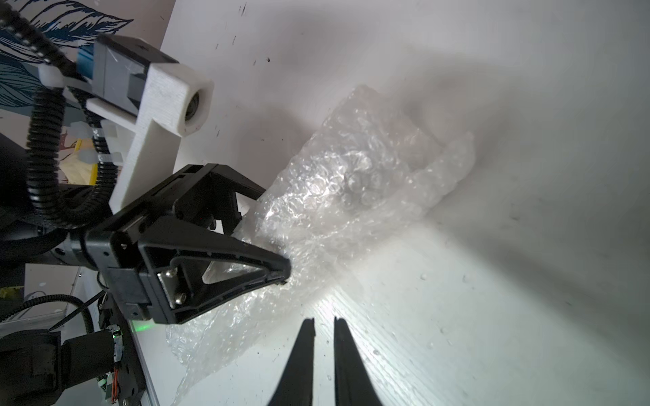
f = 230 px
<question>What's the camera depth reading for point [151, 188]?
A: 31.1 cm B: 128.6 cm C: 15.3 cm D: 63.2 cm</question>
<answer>C</answer>
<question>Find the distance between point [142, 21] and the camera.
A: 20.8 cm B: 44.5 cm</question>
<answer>B</answer>
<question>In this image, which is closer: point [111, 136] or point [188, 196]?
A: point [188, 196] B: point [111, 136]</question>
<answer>B</answer>
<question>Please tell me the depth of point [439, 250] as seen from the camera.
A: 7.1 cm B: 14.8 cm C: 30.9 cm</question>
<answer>B</answer>
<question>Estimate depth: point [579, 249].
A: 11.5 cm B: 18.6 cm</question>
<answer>A</answer>
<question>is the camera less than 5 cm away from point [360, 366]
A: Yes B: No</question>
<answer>B</answer>
